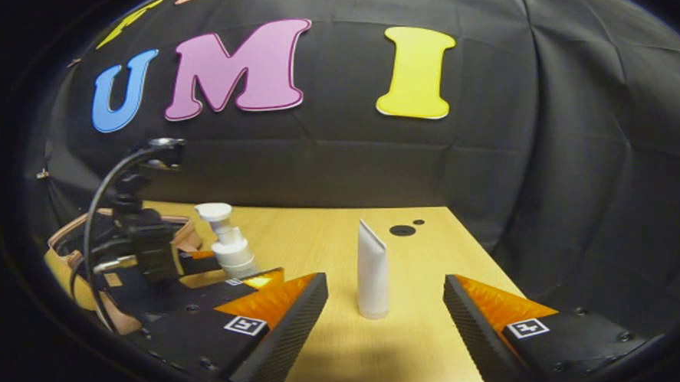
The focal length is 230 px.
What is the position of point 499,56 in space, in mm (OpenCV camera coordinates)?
(363, -395, 362)

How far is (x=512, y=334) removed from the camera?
0.049m

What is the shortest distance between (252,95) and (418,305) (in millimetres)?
538

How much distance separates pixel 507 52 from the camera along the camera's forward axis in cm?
35.0

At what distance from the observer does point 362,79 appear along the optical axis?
1.403ft

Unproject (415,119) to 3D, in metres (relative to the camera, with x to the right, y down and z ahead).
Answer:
(0.157, -0.181, 0.467)

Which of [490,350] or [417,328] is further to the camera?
[417,328]

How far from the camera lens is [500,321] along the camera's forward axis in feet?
0.214

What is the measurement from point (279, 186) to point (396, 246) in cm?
32.5

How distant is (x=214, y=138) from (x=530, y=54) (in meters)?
0.871

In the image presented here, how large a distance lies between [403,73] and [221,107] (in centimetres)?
41.7

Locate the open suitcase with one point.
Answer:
(67, 258)

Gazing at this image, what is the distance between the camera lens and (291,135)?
0.495 metres

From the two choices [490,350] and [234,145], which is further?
[234,145]

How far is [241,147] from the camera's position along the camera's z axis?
509mm

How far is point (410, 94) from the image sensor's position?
1.442 ft

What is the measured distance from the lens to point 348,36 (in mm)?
378

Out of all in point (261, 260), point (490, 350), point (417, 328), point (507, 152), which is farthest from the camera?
point (507, 152)
